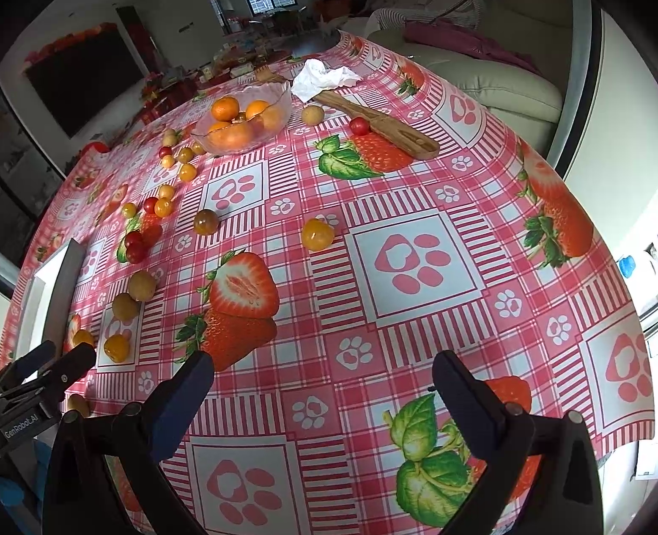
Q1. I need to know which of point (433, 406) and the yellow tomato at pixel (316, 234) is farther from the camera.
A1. the yellow tomato at pixel (316, 234)

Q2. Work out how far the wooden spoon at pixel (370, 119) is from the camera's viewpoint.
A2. roughly 23.9 cm

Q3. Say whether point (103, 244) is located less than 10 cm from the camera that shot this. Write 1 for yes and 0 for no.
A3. 0

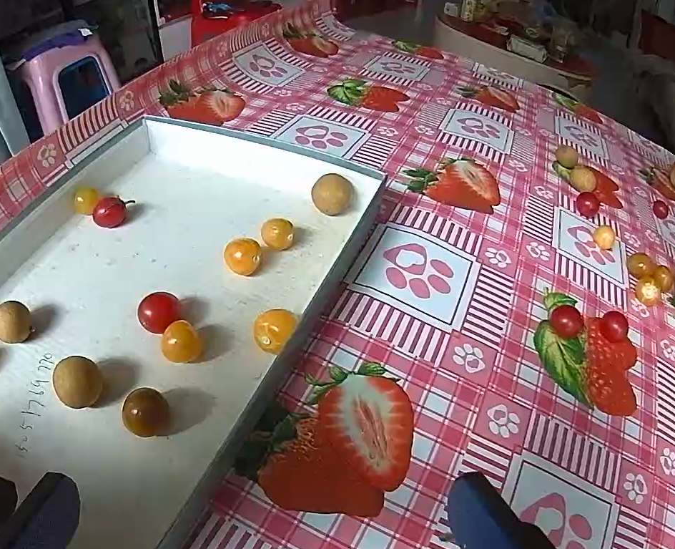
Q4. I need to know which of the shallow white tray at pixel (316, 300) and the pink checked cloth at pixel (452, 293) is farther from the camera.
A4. the pink checked cloth

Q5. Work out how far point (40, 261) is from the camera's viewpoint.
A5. roughly 25.3 cm

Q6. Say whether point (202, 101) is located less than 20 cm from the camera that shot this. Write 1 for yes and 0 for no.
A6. 0

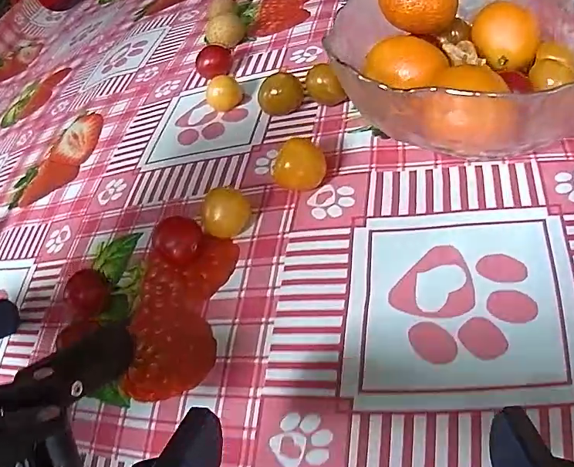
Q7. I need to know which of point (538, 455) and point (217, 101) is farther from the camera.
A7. point (217, 101)

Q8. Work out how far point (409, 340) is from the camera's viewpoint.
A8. roughly 14.2 cm

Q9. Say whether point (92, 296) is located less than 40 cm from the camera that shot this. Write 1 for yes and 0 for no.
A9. 1

